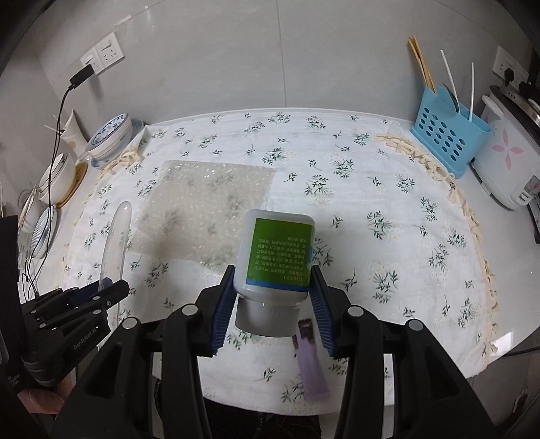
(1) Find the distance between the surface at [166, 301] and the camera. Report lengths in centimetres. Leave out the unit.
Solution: 24.6
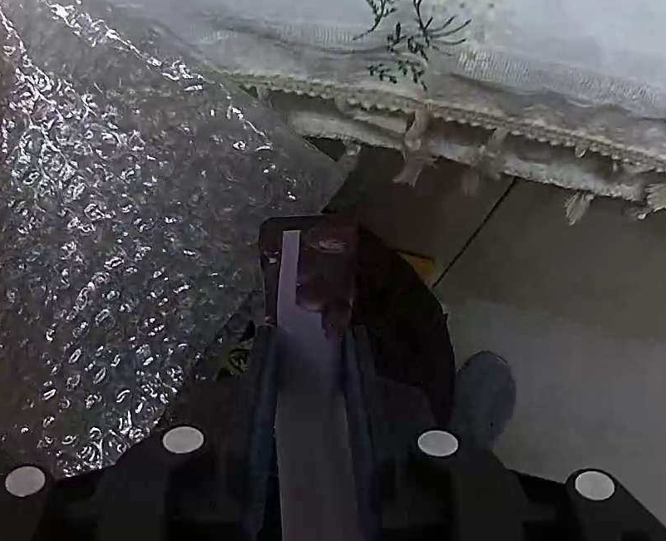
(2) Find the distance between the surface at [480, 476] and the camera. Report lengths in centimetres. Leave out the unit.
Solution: 7.4
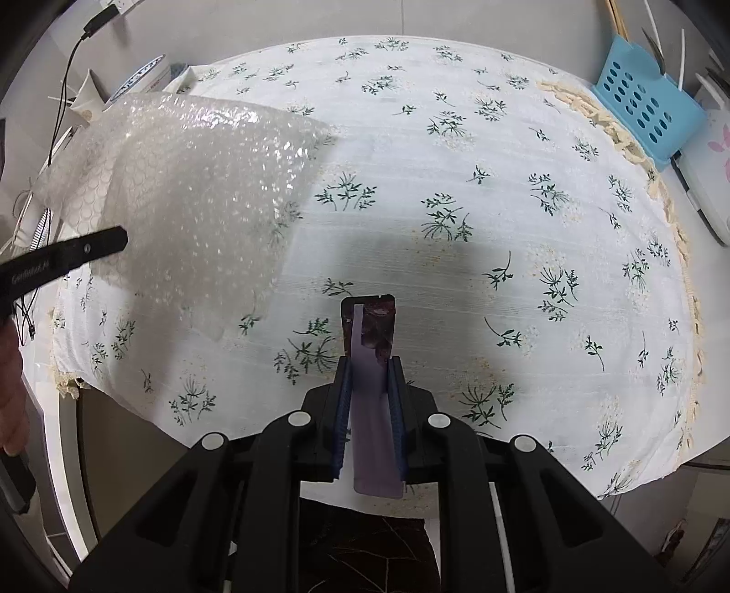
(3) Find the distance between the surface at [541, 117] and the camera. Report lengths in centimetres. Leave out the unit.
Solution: 22.3
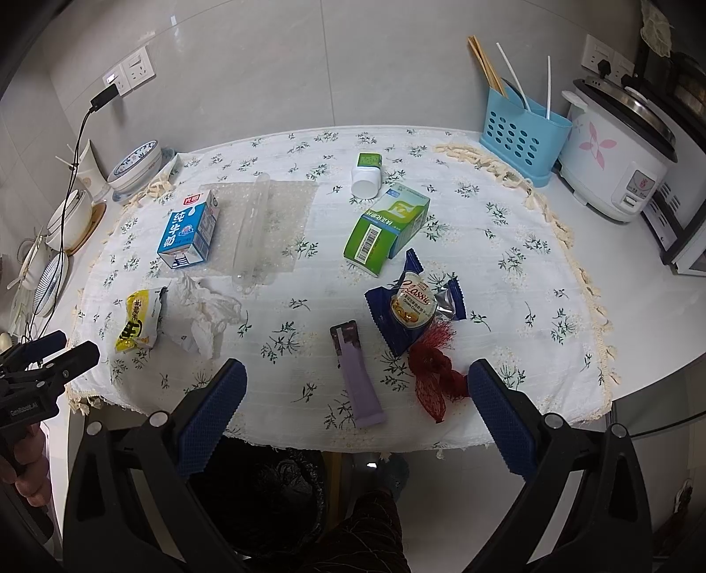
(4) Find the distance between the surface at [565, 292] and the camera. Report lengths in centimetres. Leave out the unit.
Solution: 27.7
